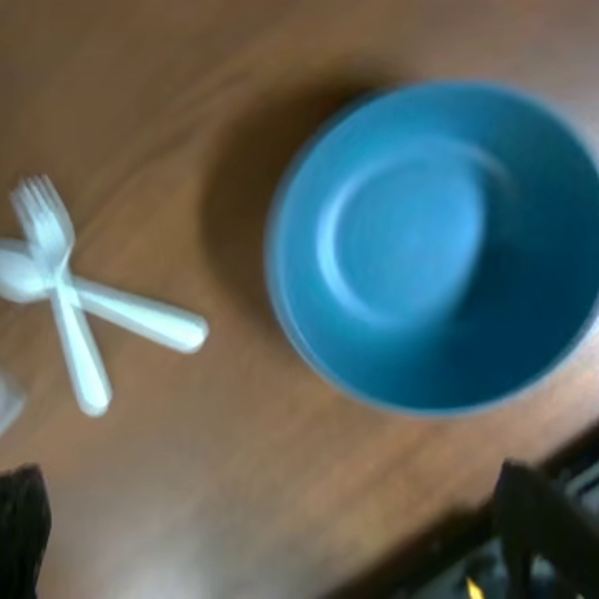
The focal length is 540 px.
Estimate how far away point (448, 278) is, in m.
0.333
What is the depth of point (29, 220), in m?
0.354
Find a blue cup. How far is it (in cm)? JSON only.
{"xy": [441, 227], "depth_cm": 32.6}
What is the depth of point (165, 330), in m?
0.360
